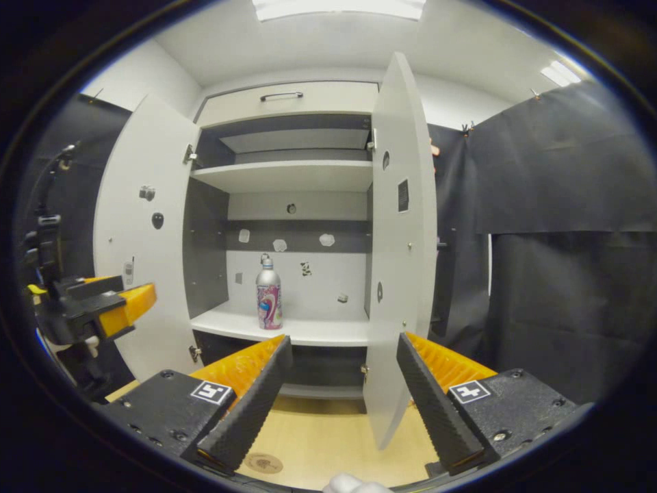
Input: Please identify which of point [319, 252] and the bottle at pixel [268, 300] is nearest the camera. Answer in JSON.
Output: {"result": "bottle at pixel [268, 300]"}
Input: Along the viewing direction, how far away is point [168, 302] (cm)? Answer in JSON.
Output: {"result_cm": 38}
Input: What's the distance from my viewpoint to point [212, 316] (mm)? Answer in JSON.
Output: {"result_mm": 513}
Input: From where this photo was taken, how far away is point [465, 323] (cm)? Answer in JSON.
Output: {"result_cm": 89}
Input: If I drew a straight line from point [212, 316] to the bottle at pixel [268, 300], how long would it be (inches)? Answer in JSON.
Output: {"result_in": 8}
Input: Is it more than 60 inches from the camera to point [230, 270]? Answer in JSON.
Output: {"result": false}
